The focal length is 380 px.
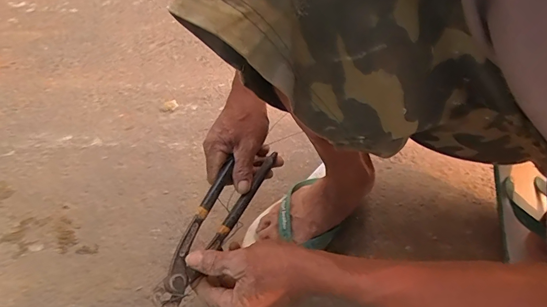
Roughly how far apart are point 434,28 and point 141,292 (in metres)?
0.477

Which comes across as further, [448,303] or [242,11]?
[448,303]

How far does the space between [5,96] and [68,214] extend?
356mm

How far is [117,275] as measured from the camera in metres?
0.533

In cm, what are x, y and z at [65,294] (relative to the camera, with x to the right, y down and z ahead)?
(-27.6, 18.7, 51.9)

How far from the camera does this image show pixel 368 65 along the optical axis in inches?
11.16

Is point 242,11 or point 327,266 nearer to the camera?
point 242,11

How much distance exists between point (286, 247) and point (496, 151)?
0.817 feet

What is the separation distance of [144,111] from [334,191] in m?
0.432

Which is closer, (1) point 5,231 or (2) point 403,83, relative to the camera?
(2) point 403,83

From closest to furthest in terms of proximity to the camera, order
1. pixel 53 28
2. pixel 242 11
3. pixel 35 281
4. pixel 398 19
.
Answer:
pixel 242 11, pixel 398 19, pixel 35 281, pixel 53 28

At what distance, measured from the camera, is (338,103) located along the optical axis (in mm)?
331

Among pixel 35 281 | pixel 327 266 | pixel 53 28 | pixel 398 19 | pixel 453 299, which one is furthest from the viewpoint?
pixel 53 28

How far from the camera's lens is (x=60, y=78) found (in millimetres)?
817

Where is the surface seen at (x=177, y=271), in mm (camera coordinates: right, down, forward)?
(-95, 118, 384)

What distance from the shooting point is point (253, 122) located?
44.3 cm

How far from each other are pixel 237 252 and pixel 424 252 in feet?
1.050

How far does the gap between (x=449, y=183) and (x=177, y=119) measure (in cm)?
50.8

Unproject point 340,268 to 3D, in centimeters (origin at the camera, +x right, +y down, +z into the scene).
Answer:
(6.1, 10.3, 34.0)

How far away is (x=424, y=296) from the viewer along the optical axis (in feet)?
0.990

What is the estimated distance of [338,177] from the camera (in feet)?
1.656

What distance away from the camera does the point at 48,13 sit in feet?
3.303

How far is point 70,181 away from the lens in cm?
63.6
